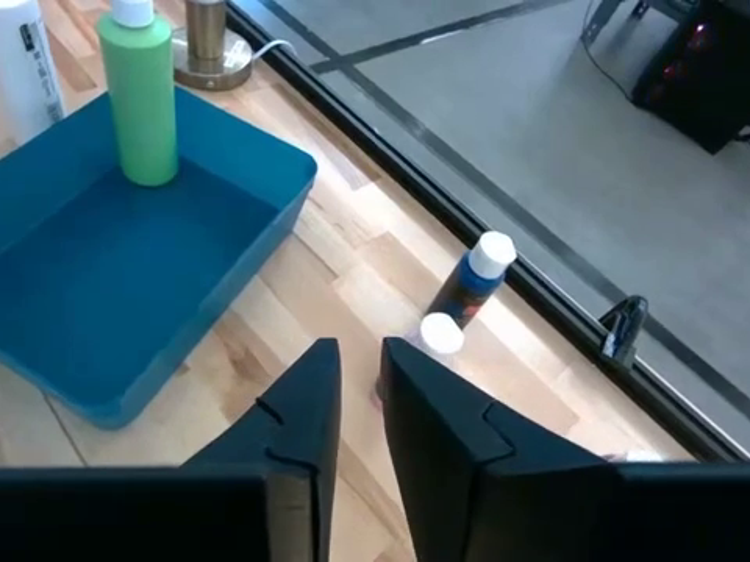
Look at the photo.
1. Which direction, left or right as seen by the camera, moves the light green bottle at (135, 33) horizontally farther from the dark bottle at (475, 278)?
Left
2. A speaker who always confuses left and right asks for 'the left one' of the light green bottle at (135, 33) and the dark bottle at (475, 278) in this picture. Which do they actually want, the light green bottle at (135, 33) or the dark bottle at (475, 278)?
The dark bottle
